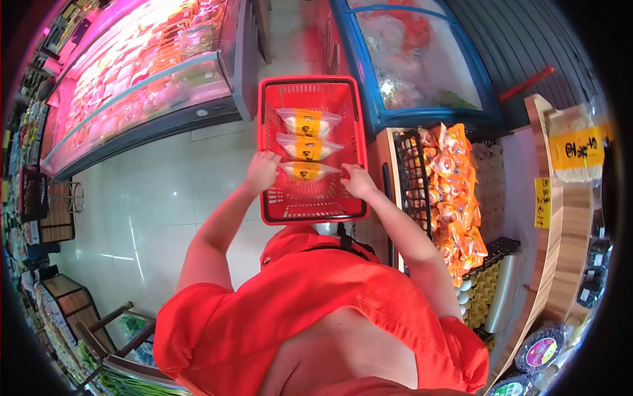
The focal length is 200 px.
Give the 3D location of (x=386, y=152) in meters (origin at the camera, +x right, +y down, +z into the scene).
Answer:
(0.204, -0.106, 0.510)

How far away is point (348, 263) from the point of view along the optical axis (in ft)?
0.829

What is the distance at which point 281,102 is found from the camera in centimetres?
68.4

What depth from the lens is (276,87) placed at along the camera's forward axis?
23.90 inches

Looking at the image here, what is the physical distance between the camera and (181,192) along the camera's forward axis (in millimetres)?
1165

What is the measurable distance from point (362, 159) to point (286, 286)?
470 millimetres

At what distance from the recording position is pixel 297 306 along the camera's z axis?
18.5cm

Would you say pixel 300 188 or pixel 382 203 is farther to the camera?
pixel 300 188

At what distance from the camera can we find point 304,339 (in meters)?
0.158

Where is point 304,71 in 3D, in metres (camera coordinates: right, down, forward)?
(-0.033, -0.835, 1.221)

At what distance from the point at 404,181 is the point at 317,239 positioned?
0.276 metres

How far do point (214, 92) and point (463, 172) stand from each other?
804 mm

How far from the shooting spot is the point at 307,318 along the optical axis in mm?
175

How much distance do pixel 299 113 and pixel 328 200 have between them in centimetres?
36.0

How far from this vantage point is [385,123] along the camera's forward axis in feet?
1.921

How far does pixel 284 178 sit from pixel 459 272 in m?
0.700

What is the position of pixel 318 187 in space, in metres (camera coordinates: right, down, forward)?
(0.033, -0.017, 0.808)

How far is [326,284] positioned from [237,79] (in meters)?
0.693

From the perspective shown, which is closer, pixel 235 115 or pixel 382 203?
pixel 382 203

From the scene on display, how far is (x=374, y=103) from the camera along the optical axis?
58.5 cm
